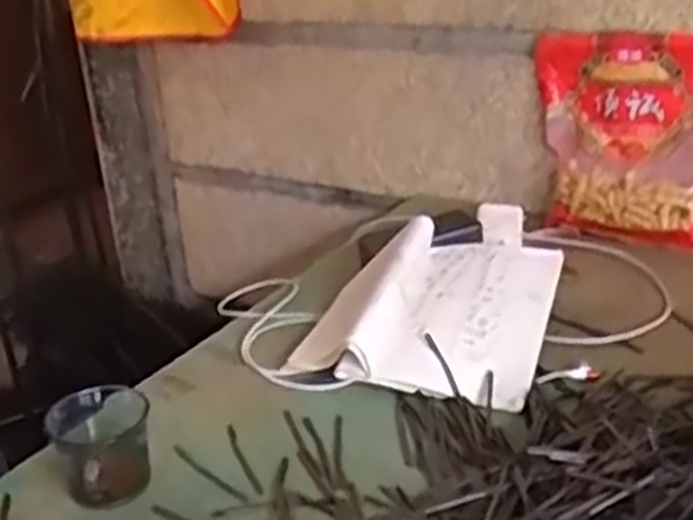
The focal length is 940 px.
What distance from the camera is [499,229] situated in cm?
103.0

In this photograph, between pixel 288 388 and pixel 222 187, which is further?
pixel 222 187

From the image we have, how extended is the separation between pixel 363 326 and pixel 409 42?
490 mm

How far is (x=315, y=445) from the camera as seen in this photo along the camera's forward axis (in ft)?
2.50

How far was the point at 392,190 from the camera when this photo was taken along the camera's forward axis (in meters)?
1.31

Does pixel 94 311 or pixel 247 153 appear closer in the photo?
pixel 247 153

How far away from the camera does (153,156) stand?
5.105 feet

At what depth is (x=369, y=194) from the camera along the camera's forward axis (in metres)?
1.34

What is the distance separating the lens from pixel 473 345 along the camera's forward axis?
83.7 cm

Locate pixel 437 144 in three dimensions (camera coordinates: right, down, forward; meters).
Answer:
(0.117, -0.148, 1.215)

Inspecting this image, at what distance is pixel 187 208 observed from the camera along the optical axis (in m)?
1.54

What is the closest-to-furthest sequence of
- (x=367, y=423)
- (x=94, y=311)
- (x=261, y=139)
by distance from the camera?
(x=367, y=423) → (x=261, y=139) → (x=94, y=311)

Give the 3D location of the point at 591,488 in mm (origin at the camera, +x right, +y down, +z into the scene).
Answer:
(158, 148, 614)

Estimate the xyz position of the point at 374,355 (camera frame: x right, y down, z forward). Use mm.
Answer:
(25, 83, 821)

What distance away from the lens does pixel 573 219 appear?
1098 millimetres

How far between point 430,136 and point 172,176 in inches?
20.39

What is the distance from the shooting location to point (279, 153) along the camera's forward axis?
1439 mm

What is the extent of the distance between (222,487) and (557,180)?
1.966 feet

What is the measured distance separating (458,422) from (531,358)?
0.352 feet

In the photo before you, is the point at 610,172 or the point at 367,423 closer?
the point at 367,423

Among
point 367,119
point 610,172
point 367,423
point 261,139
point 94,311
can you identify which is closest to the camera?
point 367,423

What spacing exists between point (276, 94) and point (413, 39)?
276 millimetres

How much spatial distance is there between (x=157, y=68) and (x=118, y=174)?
8.68 inches
